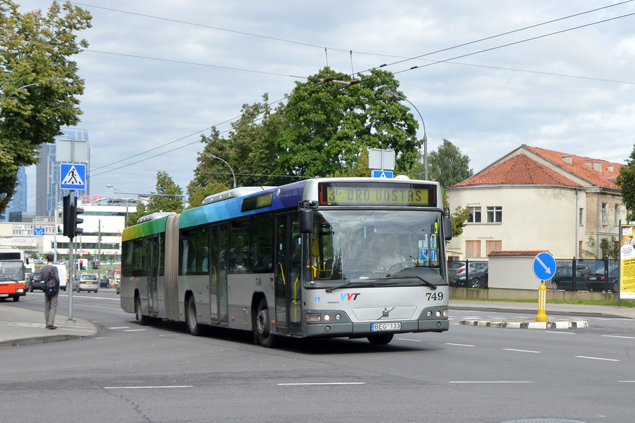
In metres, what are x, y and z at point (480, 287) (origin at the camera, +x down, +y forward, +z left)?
(3.76, 41.03, -8.07)

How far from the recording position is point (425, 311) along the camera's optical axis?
44.4 ft

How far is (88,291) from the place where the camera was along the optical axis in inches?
2960

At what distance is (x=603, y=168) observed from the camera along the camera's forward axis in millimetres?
79625

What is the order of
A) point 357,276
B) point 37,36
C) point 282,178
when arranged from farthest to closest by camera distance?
point 282,178, point 37,36, point 357,276

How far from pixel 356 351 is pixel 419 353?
1.12 m

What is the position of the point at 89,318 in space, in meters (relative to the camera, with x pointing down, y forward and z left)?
(3.57, 27.64, 7.59)

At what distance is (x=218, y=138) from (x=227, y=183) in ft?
18.0

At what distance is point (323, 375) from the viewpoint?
10.6m

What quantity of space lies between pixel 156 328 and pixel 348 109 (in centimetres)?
3476

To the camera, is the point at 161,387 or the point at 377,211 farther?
the point at 377,211

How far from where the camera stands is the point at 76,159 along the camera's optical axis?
72.2 feet

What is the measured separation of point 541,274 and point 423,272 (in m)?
7.87

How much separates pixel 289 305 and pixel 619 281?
2014 centimetres

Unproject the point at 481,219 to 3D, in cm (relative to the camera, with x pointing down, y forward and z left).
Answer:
(61, 6600, -1307)

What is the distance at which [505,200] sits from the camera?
65188 mm

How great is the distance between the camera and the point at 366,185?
13.6m

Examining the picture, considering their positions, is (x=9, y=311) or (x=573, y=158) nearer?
(x=9, y=311)

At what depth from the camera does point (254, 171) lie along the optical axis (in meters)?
64.3

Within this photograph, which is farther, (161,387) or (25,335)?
(25,335)

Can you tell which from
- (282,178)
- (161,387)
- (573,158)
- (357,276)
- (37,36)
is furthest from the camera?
(573,158)

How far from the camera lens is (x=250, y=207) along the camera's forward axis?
15766 millimetres

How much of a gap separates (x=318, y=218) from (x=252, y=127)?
2179 inches
